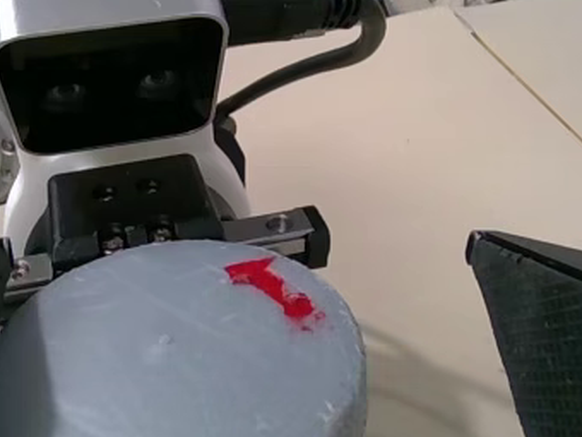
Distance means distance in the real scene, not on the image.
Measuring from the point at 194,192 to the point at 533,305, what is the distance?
80 millimetres

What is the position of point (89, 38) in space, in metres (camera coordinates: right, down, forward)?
(-0.035, -0.032, 0.114)

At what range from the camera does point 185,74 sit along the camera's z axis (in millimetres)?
134

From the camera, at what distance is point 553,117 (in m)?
0.491

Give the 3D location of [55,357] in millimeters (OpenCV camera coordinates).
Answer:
(-29, 17, 81)

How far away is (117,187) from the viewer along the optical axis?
0.149 m

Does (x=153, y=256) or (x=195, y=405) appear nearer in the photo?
(x=195, y=405)

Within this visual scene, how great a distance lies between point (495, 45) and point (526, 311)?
542 millimetres

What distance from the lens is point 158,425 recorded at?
0.073 metres

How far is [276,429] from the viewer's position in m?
0.074

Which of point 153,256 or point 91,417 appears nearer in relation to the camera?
point 91,417

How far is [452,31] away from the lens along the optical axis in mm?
621

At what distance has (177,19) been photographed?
116mm

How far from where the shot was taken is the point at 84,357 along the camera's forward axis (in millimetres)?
81

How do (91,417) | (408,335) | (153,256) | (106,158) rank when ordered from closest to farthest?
(91,417) < (153,256) < (106,158) < (408,335)

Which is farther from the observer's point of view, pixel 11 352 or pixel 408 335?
pixel 408 335

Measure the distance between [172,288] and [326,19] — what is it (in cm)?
9.7

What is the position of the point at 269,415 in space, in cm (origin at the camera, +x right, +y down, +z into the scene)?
(-0.2, 2.2, 7.5)

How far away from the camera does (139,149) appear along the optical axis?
154 millimetres

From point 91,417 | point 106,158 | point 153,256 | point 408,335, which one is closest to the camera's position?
point 91,417

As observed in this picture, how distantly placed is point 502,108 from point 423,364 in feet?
0.823

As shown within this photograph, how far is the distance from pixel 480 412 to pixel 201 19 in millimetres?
238
